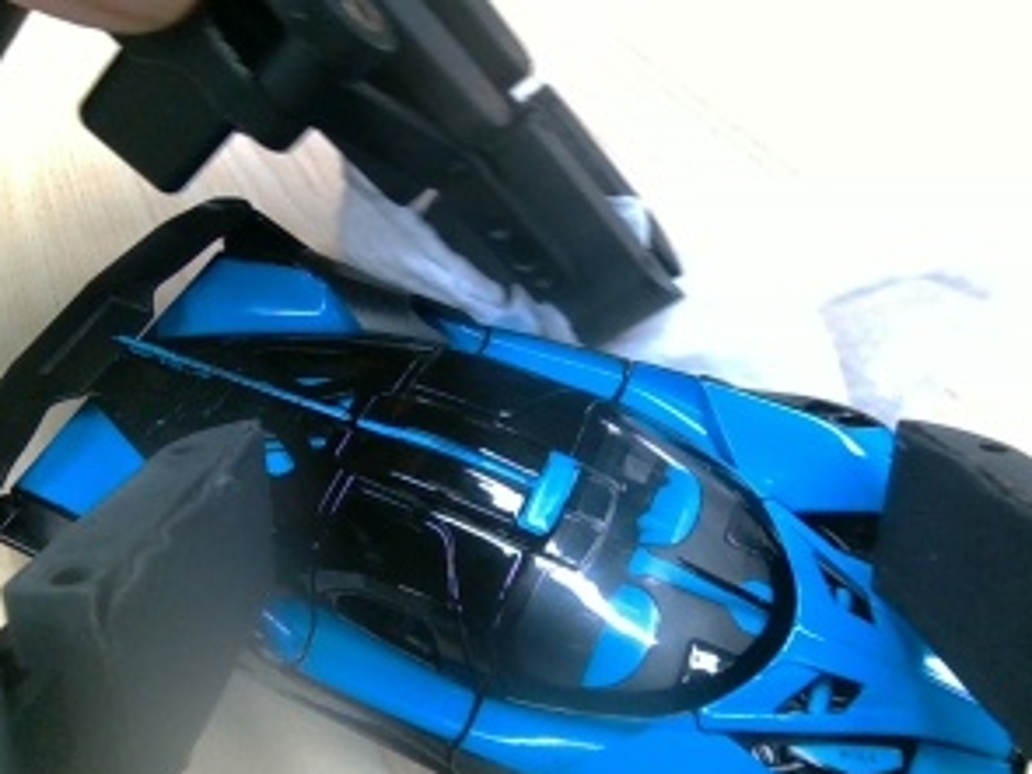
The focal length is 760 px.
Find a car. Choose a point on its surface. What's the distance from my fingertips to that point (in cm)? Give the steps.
Where the fingertips would meet: pixel (570, 463), depth ≈ 11.2 cm
Car: pixel (575, 604), depth ≈ 9.3 cm
Forward = object depth - fingertip depth = 9.3 - 11.2 = -1.9 cm
Right of the fingertips ≈ -0.1 cm
Down from the fingertips ≈ 1.6 cm
Distance = √(forward² + right² + down²) = √((-1.9)² + (-0.1)² + 1.6²) = 2.5 cm
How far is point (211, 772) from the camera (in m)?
0.113
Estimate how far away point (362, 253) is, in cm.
12.8
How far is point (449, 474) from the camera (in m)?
0.096
